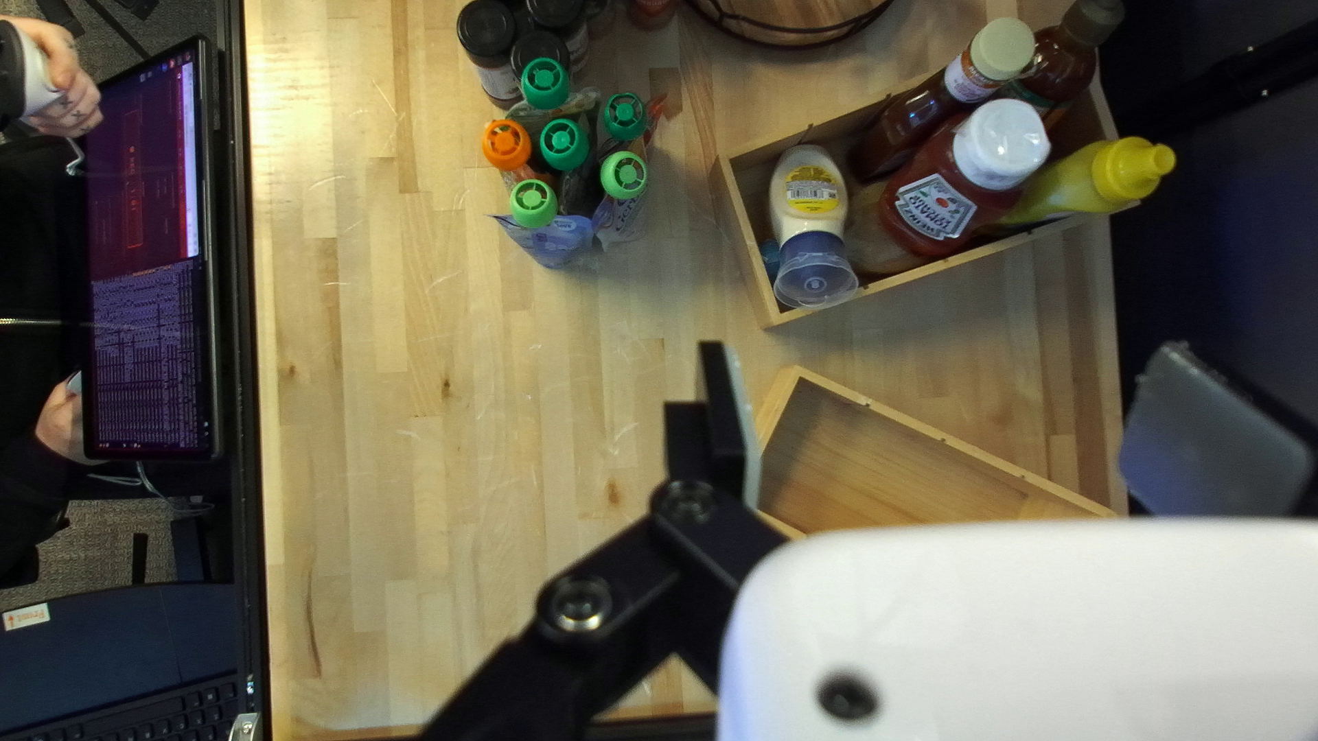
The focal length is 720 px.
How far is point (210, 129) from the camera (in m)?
0.610
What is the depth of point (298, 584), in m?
0.624
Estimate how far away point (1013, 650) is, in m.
0.067
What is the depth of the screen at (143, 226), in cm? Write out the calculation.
True size ~ 35.2 cm
Edge pixels: (139, 68), (149, 457)
Size in the image = sqrt((149 - 139)**2 + (457 - 68)**2) = 389 px
Distance = focal length * true size / size in the image = 720 * 35.2 / 389 = 65.2 cm
